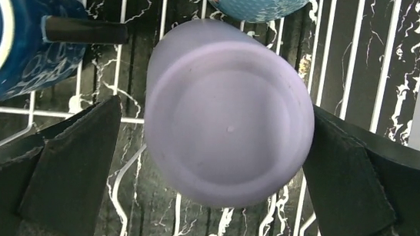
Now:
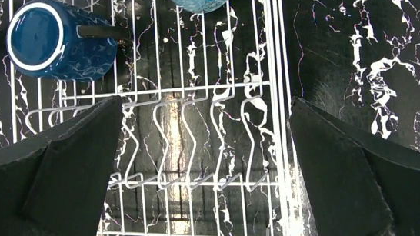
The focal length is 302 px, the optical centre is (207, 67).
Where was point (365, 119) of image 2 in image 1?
hidden
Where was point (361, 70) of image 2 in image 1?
[398, 126]
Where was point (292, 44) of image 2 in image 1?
[335, 81]
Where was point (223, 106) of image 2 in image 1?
hidden
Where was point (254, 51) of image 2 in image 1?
hidden
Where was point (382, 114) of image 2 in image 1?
hidden
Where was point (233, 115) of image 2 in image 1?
hidden
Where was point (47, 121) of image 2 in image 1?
out of view
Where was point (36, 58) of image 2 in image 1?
out of view
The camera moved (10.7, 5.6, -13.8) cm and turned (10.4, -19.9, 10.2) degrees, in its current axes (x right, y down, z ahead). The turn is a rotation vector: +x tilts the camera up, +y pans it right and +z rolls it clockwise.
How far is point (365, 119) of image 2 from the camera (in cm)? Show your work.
Same point in image 1: hidden, so can't triangulate
Estimated depth ≈ 32.9 cm
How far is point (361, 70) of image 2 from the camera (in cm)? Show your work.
Same point in image 1: (398, 126)
Lens distortion: small
Corrected for the turn = (398, 126) rotated by (-10.4, 19.9, -10.2) degrees = (635, 158)
Parallax in x = 635 - 361 = 274 px
Pixels from centre = 635 - 207 = 428 px
Depth = (focal length * move right - pixels from centre * move ahead) / parallax = (302 * 10.7 - 428 * (-13.8)) / 274 = (3231.4 - (-5906.4)) / 274 = 9137.8 / 274 = 33.3 cm
